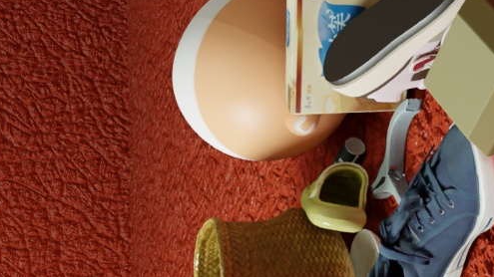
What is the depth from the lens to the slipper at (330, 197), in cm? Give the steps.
Opposite edges: (340, 162), (340, 232)
Physical span across the view ≈ 9.4 cm
Apparent span = 232 - 162 = 70 px
Focal length ≈ 920 px
Depth = focal length · physical span / apparent span = 920 · 9.4 / 70 = 123.5 cm
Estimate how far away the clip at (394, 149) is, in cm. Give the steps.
Opposite edges: (414, 98), (386, 198)
Physical span across the view ≈ 13.2 cm
Apparent span = √((414 - 386)² + (198 - 98)²) = 104 px
Depth = focal length · physical span / apparent span = 920 · 13.2 / 104 = 116.8 cm
